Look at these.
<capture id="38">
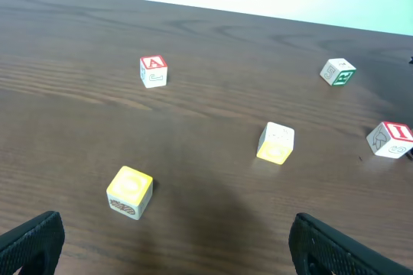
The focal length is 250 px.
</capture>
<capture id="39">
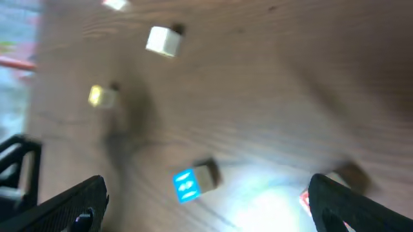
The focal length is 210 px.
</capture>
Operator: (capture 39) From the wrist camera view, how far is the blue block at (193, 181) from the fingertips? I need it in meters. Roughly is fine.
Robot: 0.14
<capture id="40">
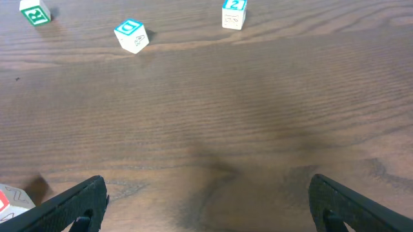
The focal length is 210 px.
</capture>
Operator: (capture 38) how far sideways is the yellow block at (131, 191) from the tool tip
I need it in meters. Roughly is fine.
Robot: left by 0.03
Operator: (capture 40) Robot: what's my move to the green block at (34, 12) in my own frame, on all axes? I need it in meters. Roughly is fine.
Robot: left by 0.27 / up by 0.08 / forward by 0.30
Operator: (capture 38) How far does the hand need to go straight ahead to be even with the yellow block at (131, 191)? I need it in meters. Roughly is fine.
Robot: 0.09
